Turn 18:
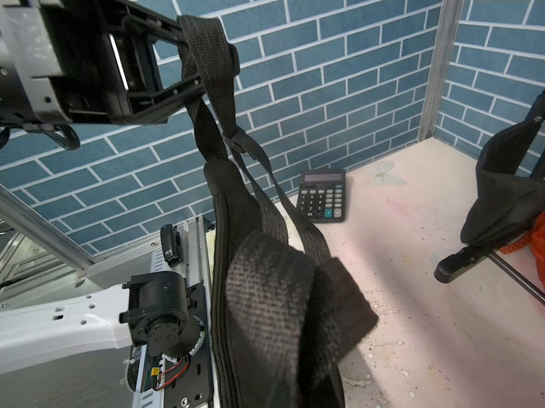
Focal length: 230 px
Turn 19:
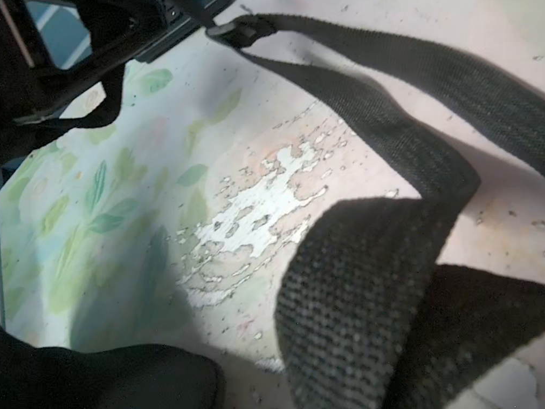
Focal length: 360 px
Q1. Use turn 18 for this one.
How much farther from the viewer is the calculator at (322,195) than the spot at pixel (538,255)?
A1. 11.2 inches more distance.

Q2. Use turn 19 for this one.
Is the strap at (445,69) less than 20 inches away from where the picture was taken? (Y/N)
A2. Y

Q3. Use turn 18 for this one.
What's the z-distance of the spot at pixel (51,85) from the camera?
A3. I'd estimate 5.4 inches.

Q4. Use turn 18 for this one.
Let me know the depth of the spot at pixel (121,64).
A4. Somewhere near 5.8 inches.

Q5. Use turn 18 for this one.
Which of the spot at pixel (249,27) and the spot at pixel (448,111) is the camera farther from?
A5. I think the spot at pixel (448,111).

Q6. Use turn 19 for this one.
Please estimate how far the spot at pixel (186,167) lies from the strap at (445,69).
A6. The distance is about 7.3 inches.

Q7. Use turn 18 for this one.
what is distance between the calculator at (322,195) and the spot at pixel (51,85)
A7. ~19.0 inches

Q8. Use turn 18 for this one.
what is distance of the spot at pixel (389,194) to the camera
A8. Somewhere near 21.2 inches.

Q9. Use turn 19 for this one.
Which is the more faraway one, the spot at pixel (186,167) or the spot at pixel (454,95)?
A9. Farther: the spot at pixel (186,167)

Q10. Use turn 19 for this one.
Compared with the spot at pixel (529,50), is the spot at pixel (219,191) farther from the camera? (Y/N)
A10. Y

